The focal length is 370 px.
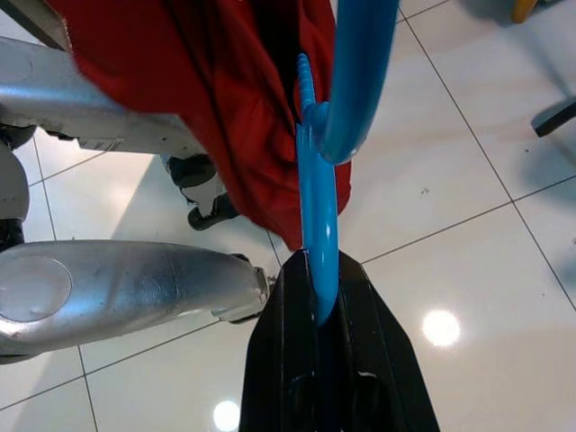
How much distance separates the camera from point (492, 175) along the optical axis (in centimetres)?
84.8

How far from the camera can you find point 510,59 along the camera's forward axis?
2.957 feet

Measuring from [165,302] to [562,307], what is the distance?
0.839 meters

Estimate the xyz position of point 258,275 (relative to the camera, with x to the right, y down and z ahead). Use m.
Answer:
(-0.043, 0.099, 0.533)

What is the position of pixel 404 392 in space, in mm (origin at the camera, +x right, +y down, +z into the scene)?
(20, 32, 62)

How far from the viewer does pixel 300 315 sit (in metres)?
0.072

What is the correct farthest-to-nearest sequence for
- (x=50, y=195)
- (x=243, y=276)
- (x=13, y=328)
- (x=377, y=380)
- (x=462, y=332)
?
(x=50, y=195) → (x=462, y=332) → (x=243, y=276) → (x=13, y=328) → (x=377, y=380)

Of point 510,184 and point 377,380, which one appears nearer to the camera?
point 377,380

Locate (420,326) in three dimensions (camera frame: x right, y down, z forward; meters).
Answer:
(0.296, 0.263, 0.801)

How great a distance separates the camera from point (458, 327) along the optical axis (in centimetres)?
79.0

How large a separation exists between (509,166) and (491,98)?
17.6 cm

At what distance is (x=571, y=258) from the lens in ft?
2.583

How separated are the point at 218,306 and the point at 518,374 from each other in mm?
693

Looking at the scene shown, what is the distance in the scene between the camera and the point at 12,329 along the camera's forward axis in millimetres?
247

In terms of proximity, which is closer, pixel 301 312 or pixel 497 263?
pixel 301 312

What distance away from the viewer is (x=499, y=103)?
882 mm

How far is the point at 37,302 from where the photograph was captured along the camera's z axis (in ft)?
0.840

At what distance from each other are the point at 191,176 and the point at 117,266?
0.248 m

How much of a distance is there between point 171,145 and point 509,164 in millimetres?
786

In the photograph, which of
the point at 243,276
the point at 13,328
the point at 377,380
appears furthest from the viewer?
the point at 243,276

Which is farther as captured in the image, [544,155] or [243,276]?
[544,155]

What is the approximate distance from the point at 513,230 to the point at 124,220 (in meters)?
0.967

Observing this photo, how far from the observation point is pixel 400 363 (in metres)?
0.067
